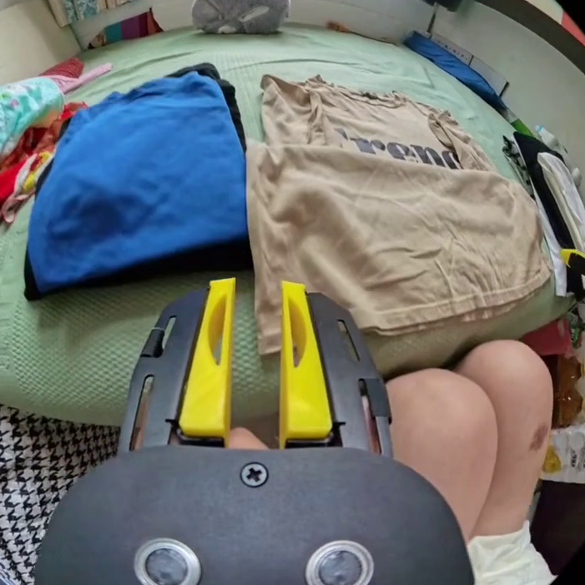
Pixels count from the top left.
What distance separates the spot at pixel x=99, y=261 from the camera? (in inches) Round it. Say it as you would aloud. seven inches
is the spot at pixel x=114, y=401 more distant from the lens than the spot at pixel x=59, y=200 yes
Find the real distance, not the image one, between the spot at pixel x=150, y=116 and the spot at pixel x=99, y=261. (in inches) Round it. Say it as you would aloud. eight inches
Is it the spot at pixel x=78, y=244 or the spot at pixel x=449, y=214 that's farther from the camera? the spot at pixel x=449, y=214
Estimate how far from the lens the spot at pixel x=150, y=116 is. (in inches) Round it. Say it as you would aloud. nine inches
Can you tell how far the spot at pixel x=271, y=296 is from the camera? (in inches) Round it. Say it as you would aloud. ten inches
How far is it from the spot at pixel x=449, y=214 over to the spot at pixel x=114, y=401? (in inches) Round it. Say it as you would aloud. twenty-one inches
